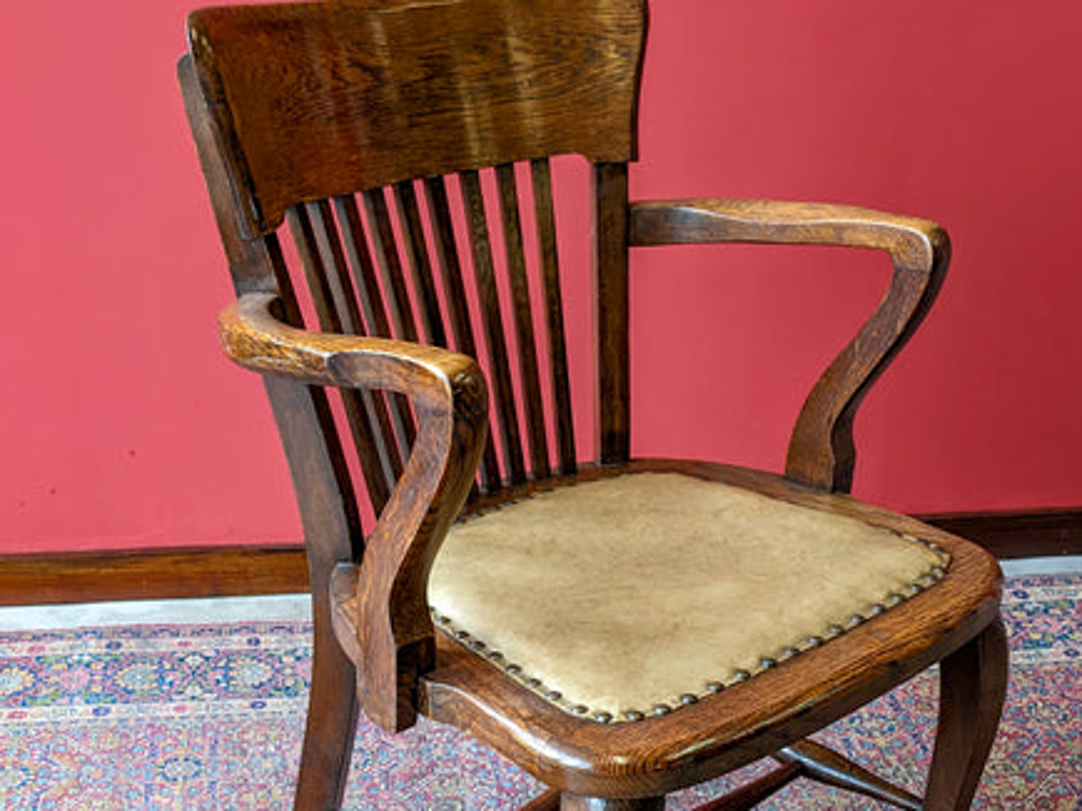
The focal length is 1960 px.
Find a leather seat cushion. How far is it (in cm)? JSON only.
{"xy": [664, 587], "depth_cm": 169.8}
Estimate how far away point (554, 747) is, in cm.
151.0
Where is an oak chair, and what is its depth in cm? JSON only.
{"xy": [529, 525], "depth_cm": 182.9}
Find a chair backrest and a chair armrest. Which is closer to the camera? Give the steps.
Chair backrest: at (430, 195), depth ~ 186.7 cm
Chair armrest: at (415, 495), depth ~ 152.3 cm
Comparison: 152.3 < 186.7
Closer: chair armrest
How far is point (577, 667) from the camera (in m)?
1.58
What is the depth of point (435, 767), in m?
2.42
